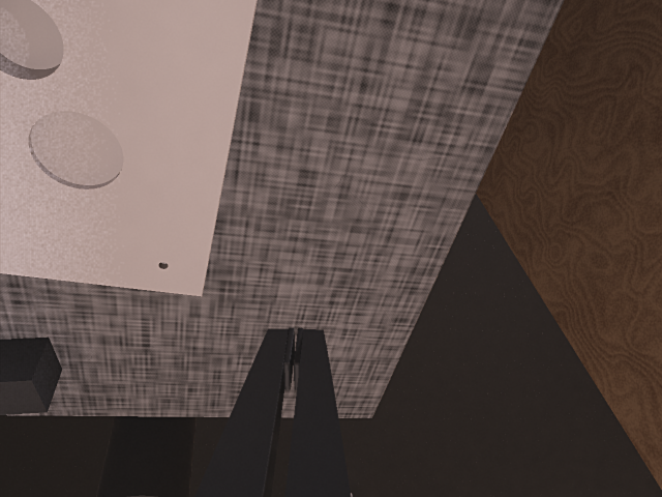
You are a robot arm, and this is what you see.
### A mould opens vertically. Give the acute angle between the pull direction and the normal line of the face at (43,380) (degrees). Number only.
90

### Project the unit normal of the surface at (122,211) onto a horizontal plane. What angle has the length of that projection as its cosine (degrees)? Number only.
90

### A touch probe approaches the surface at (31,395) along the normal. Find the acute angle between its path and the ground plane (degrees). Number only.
89

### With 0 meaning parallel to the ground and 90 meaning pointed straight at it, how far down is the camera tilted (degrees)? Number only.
50

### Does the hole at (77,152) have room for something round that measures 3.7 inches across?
No

